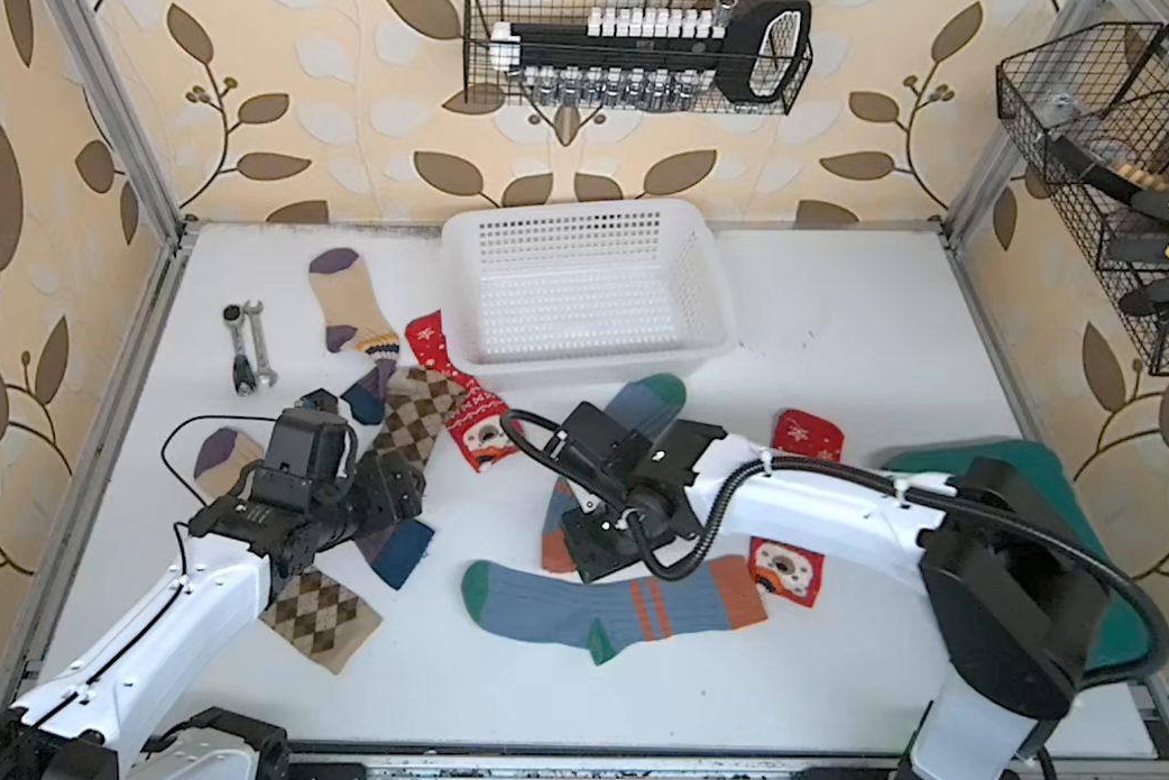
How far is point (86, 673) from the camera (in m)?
0.468
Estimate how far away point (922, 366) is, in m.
1.078
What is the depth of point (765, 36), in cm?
84.3
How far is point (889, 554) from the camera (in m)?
0.500
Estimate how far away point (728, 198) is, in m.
1.229
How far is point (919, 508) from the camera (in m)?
0.498
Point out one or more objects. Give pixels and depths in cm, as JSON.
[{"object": "black socket set holder", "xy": [756, 46], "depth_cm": 85.3}, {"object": "white plastic basket", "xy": [534, 295], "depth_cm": 115.2}, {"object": "green handled ratchet wrench", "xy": [245, 377], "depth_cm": 104.9}, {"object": "silver wrench", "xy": [252, 310], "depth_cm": 113.0}]
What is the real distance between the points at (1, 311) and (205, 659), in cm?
52.8
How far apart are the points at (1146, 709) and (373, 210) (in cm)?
109.0
